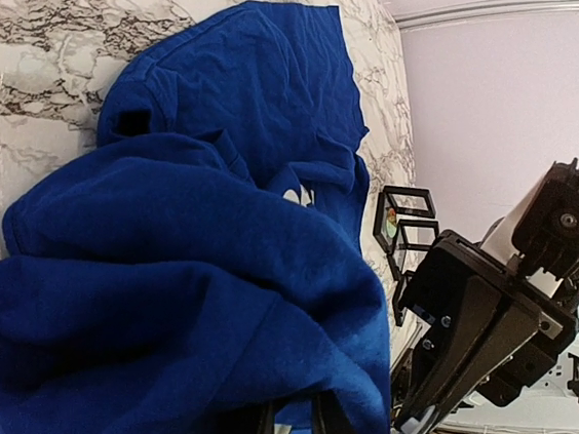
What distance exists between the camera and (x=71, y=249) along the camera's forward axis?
102 mm

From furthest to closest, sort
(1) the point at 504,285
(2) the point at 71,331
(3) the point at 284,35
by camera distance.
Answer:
1. (3) the point at 284,35
2. (1) the point at 504,285
3. (2) the point at 71,331

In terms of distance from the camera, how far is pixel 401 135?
2.057 feet

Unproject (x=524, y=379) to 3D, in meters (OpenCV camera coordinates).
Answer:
(0.135, 0.094, 0.154)

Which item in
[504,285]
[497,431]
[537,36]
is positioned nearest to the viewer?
[504,285]

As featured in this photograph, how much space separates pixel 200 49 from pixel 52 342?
0.178 meters

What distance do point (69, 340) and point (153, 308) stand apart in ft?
0.135

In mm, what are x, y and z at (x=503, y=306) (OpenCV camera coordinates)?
(105, 44, 144)

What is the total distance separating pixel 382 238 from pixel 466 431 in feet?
2.112

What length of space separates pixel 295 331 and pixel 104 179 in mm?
77

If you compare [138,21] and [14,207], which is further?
[138,21]

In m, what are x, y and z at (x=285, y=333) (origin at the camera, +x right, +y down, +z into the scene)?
(-0.001, 0.028, 0.079)

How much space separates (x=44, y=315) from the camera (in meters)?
0.091

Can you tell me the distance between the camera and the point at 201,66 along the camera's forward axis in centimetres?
19.7

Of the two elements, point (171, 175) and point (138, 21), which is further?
point (138, 21)

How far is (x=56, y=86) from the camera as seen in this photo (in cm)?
12.7

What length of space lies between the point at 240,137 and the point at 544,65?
73.5 cm

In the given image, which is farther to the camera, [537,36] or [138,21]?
[537,36]

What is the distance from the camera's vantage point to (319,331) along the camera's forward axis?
82 mm

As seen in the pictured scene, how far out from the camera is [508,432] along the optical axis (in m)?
0.628

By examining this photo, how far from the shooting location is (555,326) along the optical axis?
14.3cm

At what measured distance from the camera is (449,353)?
13.1cm

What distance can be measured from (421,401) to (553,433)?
2.866ft
